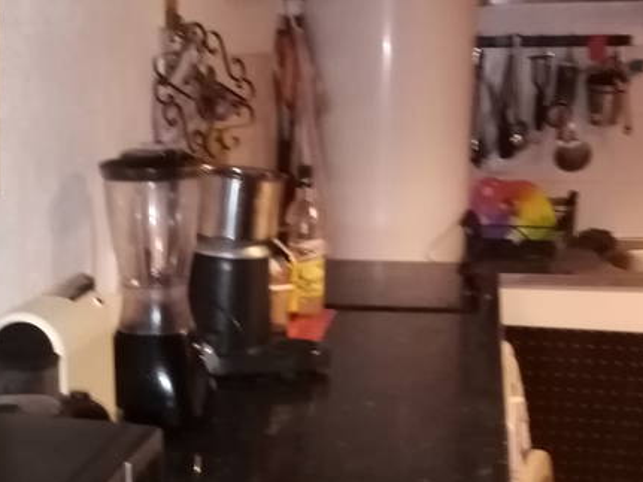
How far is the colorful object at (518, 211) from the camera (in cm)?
336.6
